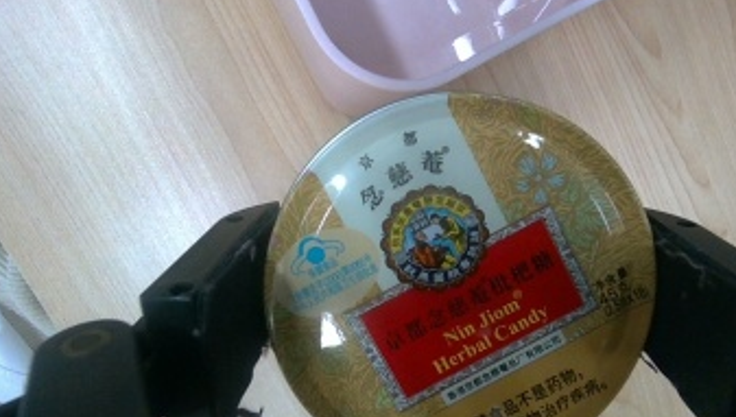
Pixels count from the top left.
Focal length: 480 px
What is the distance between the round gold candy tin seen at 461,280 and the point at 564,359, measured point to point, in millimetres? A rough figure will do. 23 millimeters
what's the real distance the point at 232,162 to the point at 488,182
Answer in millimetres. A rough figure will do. 190 millimeters
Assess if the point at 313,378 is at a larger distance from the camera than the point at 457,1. no
